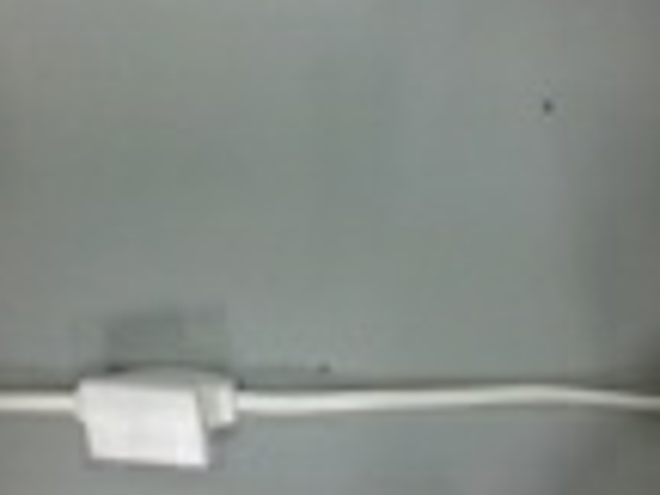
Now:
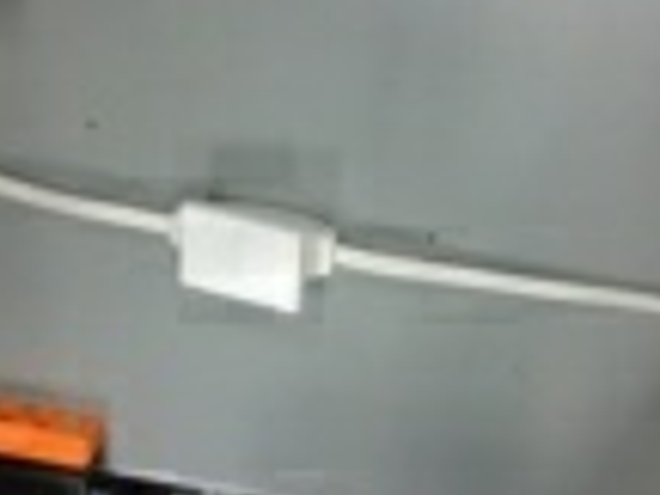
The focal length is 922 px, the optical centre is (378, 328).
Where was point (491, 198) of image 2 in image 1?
[371, 325]
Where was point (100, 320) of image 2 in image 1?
out of view
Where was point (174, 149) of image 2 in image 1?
[67, 332]
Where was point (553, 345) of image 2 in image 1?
[460, 448]
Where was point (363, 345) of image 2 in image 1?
[283, 480]
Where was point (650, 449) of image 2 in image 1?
out of view
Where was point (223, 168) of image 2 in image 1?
[116, 340]
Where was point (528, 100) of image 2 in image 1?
[383, 233]
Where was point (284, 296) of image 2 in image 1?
[189, 452]
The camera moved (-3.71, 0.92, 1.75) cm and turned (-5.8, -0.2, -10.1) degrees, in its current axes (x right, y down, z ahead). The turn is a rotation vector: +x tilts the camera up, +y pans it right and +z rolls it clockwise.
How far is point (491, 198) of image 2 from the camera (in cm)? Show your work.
Same point in image 1: (371, 325)
Lens distortion: small
With the camera's turn undone = (371, 325) rotated by (5.8, 0.2, 10.1) degrees = (383, 231)
Shift in x = 383 - 491 = -108 px
Pixels from centre = 383 - 378 = 5 px
Depth = (focal length * move right - pixels from centre * move ahead) / shift = (922 * (-3.71) - 5 * 1.75) / (-108) = (-3420.62 - 8.75) / (-108) = -3429.37 / (-108) = 31.8 cm
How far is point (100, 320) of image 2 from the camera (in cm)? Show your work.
Same point in image 1: out of view, so can't triangulate
Depth by eye ≈ 35.9 cm
